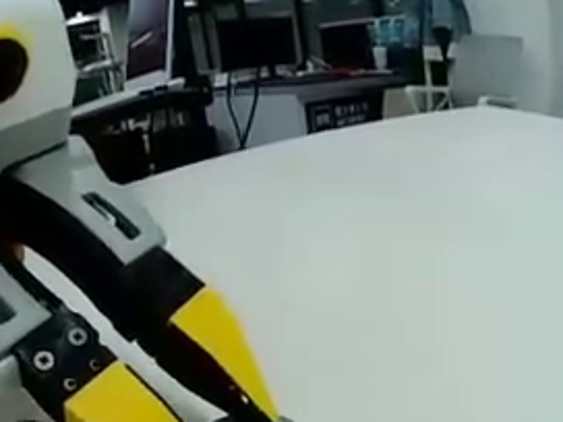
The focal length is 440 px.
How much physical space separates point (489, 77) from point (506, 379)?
2.27 meters

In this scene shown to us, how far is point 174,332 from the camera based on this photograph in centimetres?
12.5

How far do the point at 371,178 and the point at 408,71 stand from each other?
218.0 cm

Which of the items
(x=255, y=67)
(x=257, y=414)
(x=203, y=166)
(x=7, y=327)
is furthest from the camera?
(x=255, y=67)

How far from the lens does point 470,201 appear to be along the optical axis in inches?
14.10

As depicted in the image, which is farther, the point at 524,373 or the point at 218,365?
the point at 524,373

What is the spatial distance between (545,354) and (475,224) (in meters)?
0.16

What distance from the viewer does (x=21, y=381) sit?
0.10 metres

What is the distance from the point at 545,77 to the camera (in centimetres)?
188.5

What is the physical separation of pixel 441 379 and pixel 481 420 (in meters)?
0.03

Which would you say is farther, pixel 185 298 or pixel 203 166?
pixel 203 166

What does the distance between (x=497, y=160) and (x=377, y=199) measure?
214 millimetres

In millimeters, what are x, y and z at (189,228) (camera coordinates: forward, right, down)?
(358, -76, 14)

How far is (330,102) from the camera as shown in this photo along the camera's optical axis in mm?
2113

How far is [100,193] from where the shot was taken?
0.15m

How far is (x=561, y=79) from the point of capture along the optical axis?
967 millimetres

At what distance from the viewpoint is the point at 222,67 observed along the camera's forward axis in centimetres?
248.9

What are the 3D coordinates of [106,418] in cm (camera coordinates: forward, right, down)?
(9.4, -4.3, 5.1)

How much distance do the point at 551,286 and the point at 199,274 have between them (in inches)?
8.54

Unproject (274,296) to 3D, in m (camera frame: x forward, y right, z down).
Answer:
(0.239, -0.004, 0.047)

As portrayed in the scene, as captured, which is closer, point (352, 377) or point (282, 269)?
point (352, 377)

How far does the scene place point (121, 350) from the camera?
0.660ft

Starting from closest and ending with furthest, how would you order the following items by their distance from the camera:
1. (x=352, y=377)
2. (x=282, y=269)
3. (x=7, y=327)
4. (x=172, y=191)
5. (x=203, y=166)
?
(x=7, y=327) < (x=352, y=377) < (x=282, y=269) < (x=172, y=191) < (x=203, y=166)
